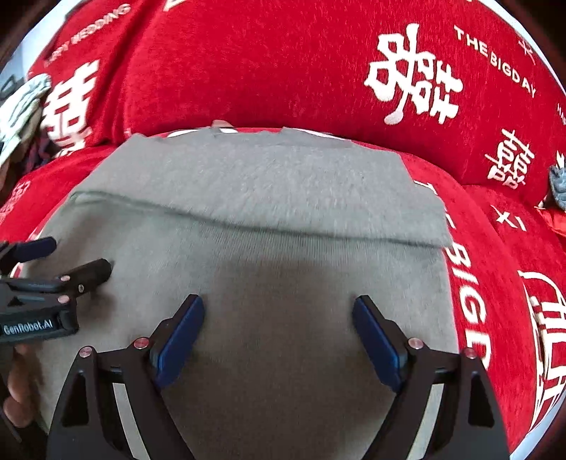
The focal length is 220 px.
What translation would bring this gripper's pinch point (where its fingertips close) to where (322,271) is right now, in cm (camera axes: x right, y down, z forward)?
(2.7, -1.8, 0.3)

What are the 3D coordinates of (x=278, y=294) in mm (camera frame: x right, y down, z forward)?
(1, 30, 123)

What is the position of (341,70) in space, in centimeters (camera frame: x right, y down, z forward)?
(9.8, -26.4, 24.8)

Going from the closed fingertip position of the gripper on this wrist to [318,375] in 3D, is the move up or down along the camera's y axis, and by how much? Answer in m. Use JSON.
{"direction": "down", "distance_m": 0.030}

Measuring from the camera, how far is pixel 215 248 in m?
0.143

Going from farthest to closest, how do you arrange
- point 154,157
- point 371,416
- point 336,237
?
point 154,157 > point 336,237 > point 371,416

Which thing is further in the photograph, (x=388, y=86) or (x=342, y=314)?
(x=388, y=86)

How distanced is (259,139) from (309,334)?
27.6cm

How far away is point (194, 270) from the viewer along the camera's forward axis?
13.1 cm

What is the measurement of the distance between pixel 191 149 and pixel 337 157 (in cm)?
17.1

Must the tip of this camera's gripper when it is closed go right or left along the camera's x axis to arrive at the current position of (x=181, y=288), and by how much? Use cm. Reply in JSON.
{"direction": "left", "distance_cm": 6.0}

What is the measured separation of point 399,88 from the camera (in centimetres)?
24.3

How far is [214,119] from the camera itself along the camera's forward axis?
0.350 meters

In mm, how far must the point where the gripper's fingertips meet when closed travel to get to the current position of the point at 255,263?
28

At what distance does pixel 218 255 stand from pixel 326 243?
7.3cm

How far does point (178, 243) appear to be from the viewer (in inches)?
5.75

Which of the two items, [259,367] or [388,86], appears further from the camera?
[388,86]

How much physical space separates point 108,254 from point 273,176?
158mm

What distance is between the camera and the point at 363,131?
1.070ft

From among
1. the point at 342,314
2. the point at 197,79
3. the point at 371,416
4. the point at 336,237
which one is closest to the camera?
the point at 371,416

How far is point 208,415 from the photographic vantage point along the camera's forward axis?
7.7 centimetres

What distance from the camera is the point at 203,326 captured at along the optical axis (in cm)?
10.9

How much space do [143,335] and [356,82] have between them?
0.395 m

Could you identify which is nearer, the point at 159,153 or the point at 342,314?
the point at 342,314

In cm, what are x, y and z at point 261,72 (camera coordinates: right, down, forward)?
(-2.6, -26.9, 26.9)

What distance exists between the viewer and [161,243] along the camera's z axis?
0.145m

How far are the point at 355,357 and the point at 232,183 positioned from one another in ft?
0.501
